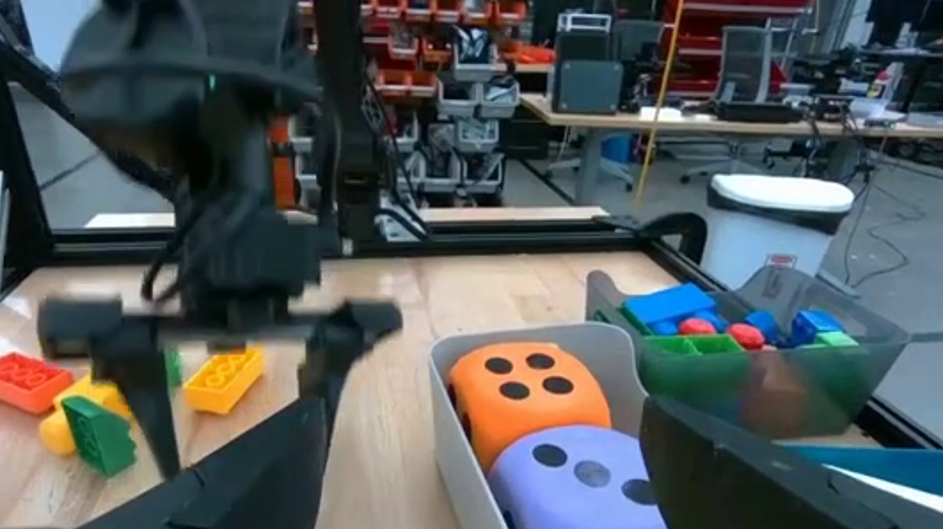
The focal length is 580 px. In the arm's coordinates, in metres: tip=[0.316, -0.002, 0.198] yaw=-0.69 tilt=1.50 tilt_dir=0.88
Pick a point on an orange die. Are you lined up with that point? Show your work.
Orange die: at (526, 389)
Going straight down, the gripper lands: below the image
Error right in the image ≈ 0.042 m
Error up in the image ≈ 0.182 m
Image right, in the arm's axes = (cos(yaw), sin(yaw)) = (cos(-0.69), sin(-0.69)) = (0.771, -0.637)
Image up, in the arm's axes = (-sin(yaw), cos(yaw)) = (0.637, 0.771)
Move = error right × image right + error up × image up = 0.042 × (0.771, -0.637) + 0.182 × (0.637, 0.771) = (0.148, 0.114) m
Target = tip + move = (0.316, -0.002) + (0.148, 0.114) = (0.464, 0.112) m
Distance to move = √(0.148² + 0.114²) = 0.187 m
Lined up (within 0.02 m)? 0.187 ≥ 0.02, so no
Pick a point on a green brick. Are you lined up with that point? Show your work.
Green brick: at (100, 428)
Going straight down, the gripper lands: below the image
Error right in the image ≈ -0.215 m
Error up in the image ≈ 0.198 m
Image right, in the arm's axes = (cos(yaw), sin(yaw)) = (cos(-0.69), sin(-0.69)) = (0.771, -0.637)
Image up, in the arm's axes = (-sin(yaw), cos(yaw)) = (0.637, 0.771)
Move = error right × image right + error up × image up = -0.215 × (0.771, -0.637) + 0.198 × (0.637, 0.771) = (-0.040, 0.290) m
Target = tip + move = (0.316, -0.002) + (-0.040, 0.290) = (0.276, 0.288) m
Distance to move = √((-0.040)² + 0.290²) = 0.293 m
Lined up (within 0.02 m)? 0.293 ≥ 0.02, so no
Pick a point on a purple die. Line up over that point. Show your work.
Purple die: at (569, 485)
Going straight down, the gripper lands: below the image
Error right in the image ≈ 0.050 m
Error up in the image ≈ 0.109 m
Image right, in the arm's axes = (cos(yaw), sin(yaw)) = (cos(-0.69), sin(-0.69)) = (0.771, -0.637)
Image up, in the arm's axes = (-sin(yaw), cos(yaw)) = (0.637, 0.771)
Move = error right × image right + error up × image up = 0.050 × (0.771, -0.637) + 0.109 × (0.637, 0.771) = (0.108, 0.052) m
Target = tip + move = (0.316, -0.002) + (0.108, 0.052) = (0.424, 0.050) m
Distance to move = √(0.108² + 0.052²) = 0.120 m
Already lined up (within 0.02 m)? 0.120 ≥ 0.02, so no
